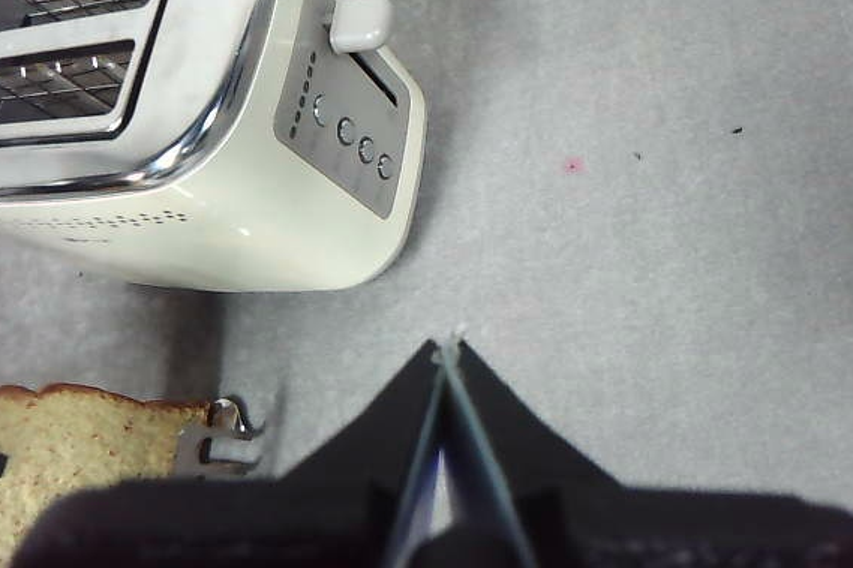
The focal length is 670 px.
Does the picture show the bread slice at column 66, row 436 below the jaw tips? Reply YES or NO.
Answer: YES.
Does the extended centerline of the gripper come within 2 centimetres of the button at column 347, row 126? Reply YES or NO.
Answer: NO
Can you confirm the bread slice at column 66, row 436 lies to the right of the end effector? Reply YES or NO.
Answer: NO
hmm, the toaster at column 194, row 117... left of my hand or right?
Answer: Easy: left.
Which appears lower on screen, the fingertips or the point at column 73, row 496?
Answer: The point at column 73, row 496 is lower in the camera image.
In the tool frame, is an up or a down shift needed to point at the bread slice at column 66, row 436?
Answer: You'd move down.
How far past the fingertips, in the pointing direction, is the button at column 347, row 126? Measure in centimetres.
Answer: The button at column 347, row 126: 20.3 centimetres.
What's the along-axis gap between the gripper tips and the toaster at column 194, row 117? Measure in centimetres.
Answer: Something like 13.7 centimetres.
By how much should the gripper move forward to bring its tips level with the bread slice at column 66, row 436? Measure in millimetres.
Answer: 128 millimetres along the approach axis.
